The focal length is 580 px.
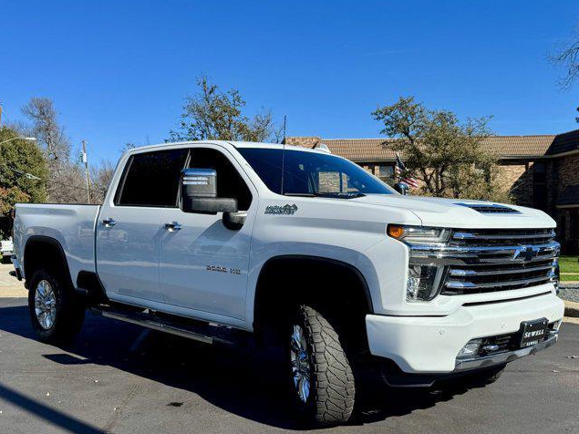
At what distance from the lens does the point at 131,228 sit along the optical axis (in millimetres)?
5429

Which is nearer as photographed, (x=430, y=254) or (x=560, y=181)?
(x=430, y=254)

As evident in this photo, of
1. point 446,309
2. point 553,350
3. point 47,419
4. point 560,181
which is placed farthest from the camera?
point 560,181

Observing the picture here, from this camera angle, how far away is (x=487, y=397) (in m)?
4.81

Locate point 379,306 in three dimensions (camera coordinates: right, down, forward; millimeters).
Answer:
(552, 549, 3546)

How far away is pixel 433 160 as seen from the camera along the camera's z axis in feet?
93.9

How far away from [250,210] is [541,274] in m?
2.20

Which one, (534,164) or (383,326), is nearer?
(383,326)

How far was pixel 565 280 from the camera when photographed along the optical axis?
14899mm

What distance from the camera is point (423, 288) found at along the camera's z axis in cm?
352

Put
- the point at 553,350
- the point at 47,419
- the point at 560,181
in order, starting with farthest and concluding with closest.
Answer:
1. the point at 560,181
2. the point at 553,350
3. the point at 47,419

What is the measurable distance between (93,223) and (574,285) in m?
11.4

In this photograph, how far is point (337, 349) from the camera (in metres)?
3.86

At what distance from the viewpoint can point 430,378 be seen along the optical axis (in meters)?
3.61

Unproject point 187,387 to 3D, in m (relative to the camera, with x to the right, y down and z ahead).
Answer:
(-0.90, 1.50, 5.09)

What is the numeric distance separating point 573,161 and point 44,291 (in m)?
33.6

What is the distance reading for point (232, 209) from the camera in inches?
173

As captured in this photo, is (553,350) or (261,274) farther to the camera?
(553,350)

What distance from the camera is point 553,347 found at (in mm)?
6907

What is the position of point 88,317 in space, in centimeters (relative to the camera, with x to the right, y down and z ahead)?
(-305, 153, 881)

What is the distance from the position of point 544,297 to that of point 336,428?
1.76 meters

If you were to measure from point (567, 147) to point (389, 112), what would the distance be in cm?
1246

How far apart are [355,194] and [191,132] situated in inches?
734
